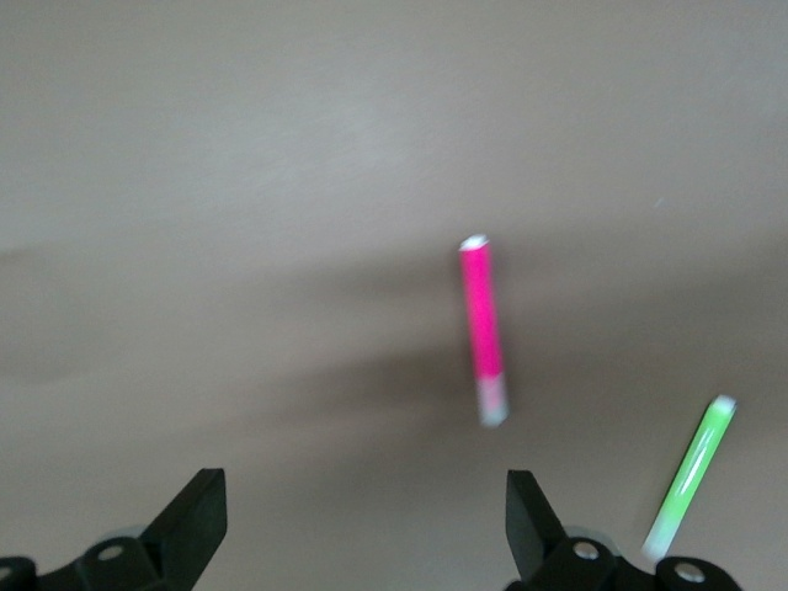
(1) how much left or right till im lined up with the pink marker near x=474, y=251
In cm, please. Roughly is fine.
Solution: Just about 6 cm right.
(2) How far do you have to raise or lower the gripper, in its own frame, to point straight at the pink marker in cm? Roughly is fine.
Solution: About 8 cm up.
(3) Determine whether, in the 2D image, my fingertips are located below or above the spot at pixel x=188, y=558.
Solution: The fingertips appear above the spot at pixel x=188, y=558 in the 2D image.
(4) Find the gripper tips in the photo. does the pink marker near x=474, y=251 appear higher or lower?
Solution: The pink marker near x=474, y=251 is higher in the photo.
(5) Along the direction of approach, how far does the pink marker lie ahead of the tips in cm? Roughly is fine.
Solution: Around 16 cm to go.
